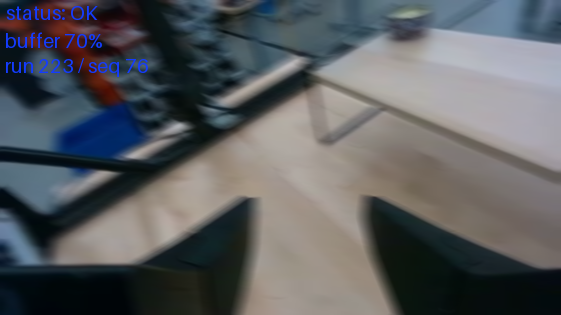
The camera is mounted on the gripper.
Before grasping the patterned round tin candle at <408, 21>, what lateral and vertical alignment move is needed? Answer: I'd say 175 mm right and 100 mm up.
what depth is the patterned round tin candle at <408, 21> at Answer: Close to 415 mm.
